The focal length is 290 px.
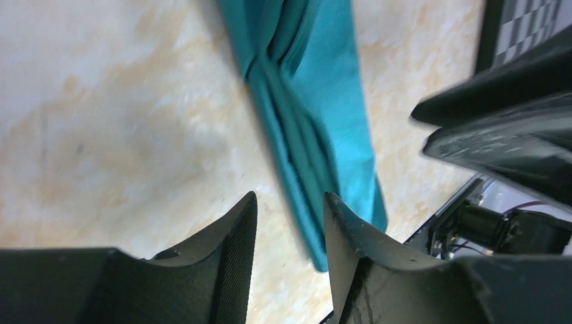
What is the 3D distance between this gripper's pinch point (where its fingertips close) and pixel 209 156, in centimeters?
5.1

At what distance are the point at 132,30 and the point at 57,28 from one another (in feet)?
0.082

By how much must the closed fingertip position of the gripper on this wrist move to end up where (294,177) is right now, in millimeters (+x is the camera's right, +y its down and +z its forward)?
(2, -9, 47)

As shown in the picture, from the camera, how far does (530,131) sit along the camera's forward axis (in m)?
0.116

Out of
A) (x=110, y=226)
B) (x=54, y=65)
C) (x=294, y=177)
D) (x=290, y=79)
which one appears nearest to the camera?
(x=54, y=65)

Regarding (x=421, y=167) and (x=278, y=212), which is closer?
(x=278, y=212)

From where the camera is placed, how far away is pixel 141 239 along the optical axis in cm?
14.8

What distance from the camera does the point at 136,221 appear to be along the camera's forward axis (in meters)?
0.144

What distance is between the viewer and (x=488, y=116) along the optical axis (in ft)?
0.387

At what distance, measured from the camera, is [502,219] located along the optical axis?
17.55 inches

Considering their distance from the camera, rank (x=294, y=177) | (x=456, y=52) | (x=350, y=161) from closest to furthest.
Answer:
(x=294, y=177) < (x=350, y=161) < (x=456, y=52)

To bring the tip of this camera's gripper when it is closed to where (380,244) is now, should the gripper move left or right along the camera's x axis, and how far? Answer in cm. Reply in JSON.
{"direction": "right", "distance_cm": 2.5}

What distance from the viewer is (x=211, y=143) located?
15.9 centimetres

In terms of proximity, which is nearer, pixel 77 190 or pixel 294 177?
pixel 77 190

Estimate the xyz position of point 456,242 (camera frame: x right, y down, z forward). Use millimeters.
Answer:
(292, 142, 508)

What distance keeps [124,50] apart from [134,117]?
2.8 cm

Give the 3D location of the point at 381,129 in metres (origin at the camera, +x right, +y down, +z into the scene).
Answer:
(0.084, -0.030, 0.271)

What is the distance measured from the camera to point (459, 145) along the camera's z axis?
0.407 feet

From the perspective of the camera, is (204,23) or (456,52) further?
(456,52)

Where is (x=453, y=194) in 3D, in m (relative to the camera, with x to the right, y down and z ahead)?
(0.271, 0.054, 0.481)

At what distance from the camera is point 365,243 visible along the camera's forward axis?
0.083 meters

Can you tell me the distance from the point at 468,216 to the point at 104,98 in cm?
52.1

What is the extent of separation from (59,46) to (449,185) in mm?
487

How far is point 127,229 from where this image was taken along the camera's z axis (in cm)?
14.2

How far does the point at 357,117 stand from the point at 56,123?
17.6 centimetres

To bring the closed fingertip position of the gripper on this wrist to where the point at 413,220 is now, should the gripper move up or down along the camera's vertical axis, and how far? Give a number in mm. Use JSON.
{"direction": "down", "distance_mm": 60}

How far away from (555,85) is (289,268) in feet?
0.662
